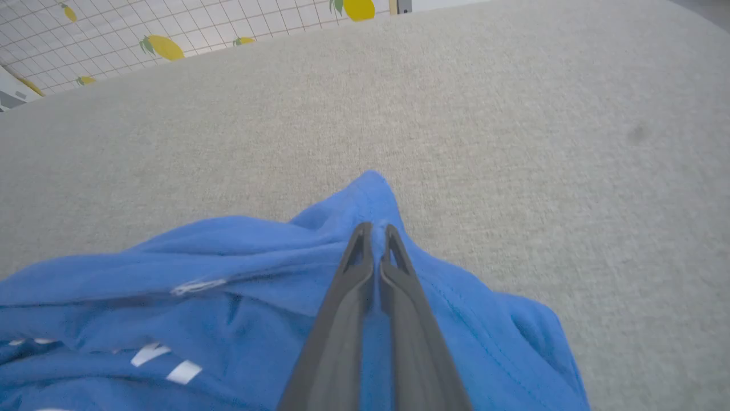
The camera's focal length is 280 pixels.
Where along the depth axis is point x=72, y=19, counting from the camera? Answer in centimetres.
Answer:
about 74.7 centimetres
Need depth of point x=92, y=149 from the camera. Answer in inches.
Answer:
about 10.3 inches
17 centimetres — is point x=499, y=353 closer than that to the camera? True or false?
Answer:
true
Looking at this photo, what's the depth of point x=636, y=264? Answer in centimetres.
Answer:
about 13.8 centimetres
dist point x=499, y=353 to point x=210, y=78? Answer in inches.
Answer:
about 14.0 inches
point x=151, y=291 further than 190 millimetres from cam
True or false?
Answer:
false
